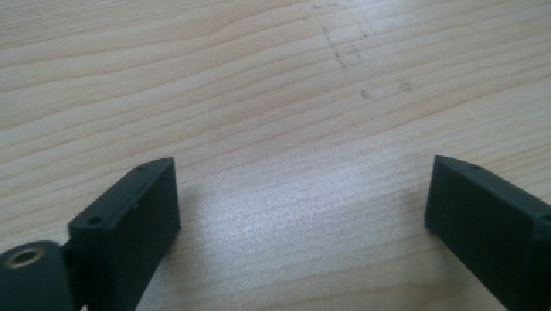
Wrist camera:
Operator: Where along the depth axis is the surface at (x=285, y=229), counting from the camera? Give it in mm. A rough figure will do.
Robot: 103 millimetres
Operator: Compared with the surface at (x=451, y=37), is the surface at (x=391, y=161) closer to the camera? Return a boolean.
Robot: True
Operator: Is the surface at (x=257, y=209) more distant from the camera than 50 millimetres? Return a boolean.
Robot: True
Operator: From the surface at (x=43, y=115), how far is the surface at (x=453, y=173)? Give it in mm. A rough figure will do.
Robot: 145 millimetres
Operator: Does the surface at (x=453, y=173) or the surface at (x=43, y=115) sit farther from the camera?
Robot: The surface at (x=43, y=115)
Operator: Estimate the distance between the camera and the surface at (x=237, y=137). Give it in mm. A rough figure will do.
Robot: 117 millimetres
